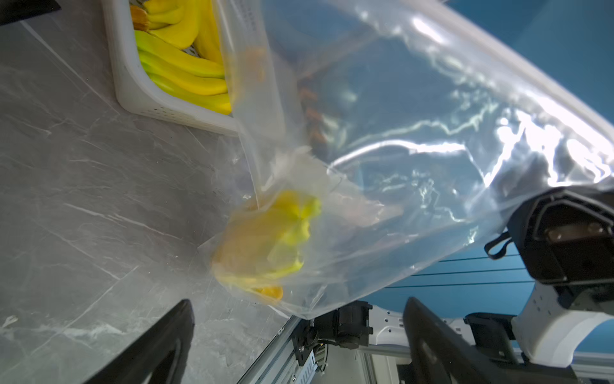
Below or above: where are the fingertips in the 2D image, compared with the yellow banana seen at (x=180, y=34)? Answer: Below.
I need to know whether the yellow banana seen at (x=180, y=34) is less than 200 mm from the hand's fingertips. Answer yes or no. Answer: No.
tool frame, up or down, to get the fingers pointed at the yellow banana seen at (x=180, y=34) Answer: up
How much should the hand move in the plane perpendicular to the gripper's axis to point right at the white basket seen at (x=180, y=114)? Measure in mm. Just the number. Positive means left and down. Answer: [+123, -52]
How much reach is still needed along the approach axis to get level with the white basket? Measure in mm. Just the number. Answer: 167
